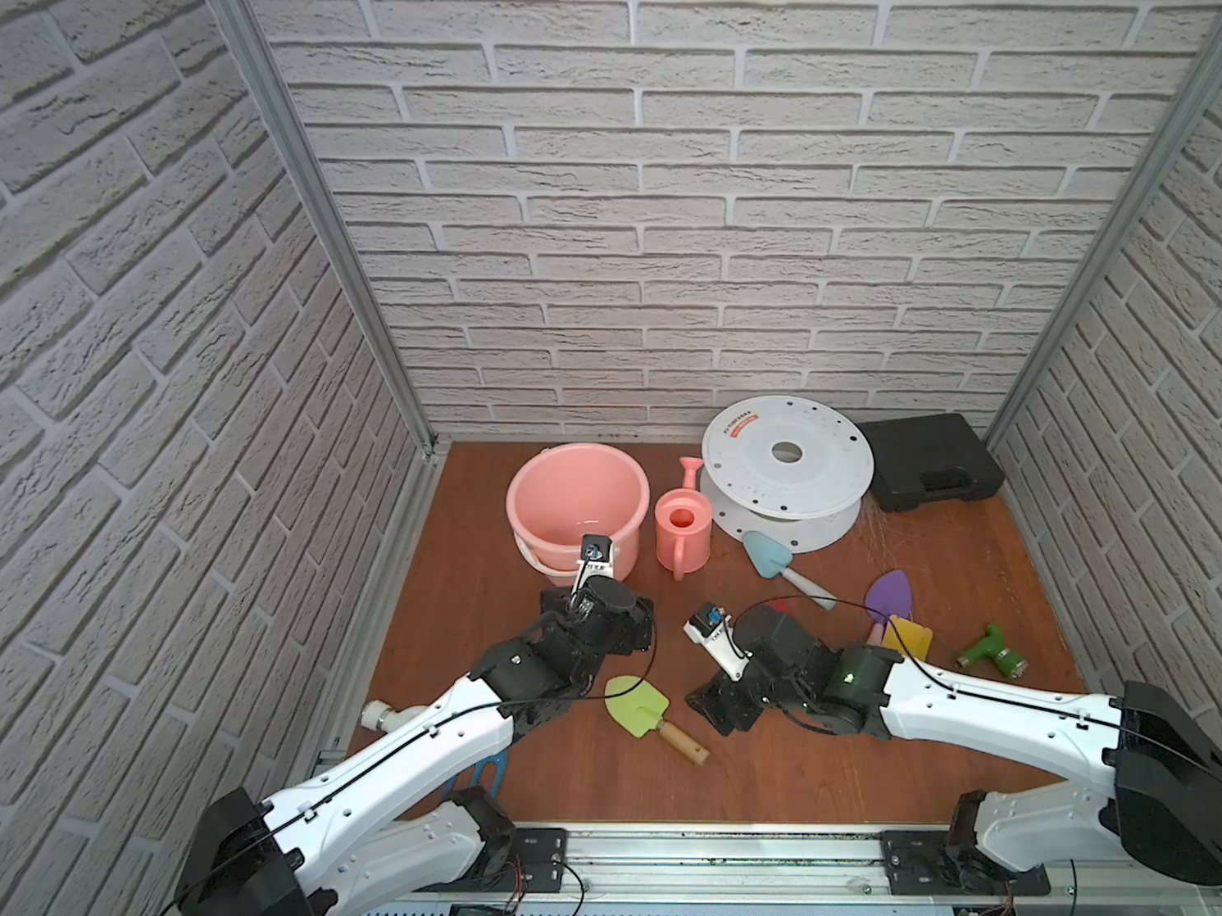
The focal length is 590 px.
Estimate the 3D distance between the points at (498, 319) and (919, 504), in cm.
83.9
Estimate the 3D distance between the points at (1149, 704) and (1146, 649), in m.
0.517
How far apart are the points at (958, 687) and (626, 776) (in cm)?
48.7
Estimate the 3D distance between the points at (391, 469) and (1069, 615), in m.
1.263
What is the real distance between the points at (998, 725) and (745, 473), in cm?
61.8
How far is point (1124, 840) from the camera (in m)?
0.454
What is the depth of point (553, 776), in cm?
81.9
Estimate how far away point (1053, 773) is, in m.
0.476
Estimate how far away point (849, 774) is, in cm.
83.1
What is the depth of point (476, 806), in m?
0.667
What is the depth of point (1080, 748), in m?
0.447
